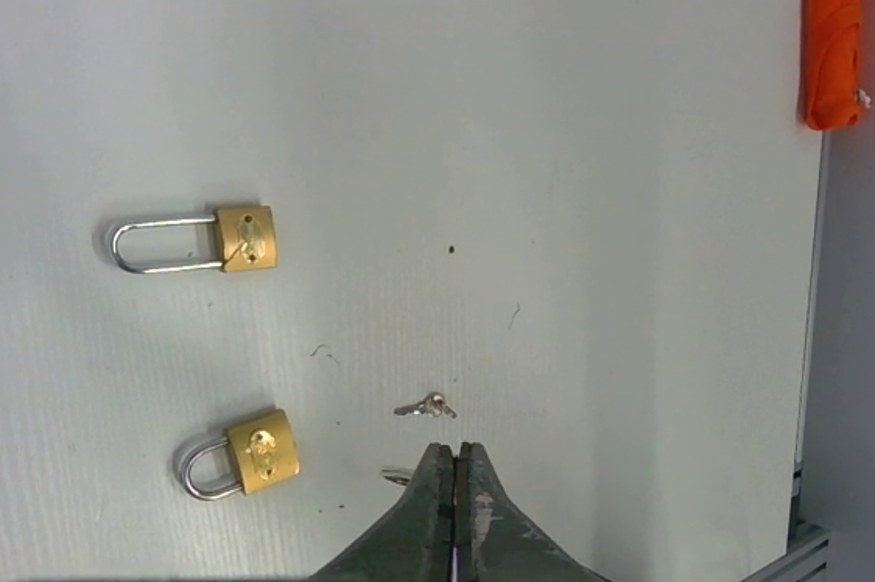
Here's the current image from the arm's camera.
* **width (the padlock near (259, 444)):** 3.5 cm
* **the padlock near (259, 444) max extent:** 5.7 cm
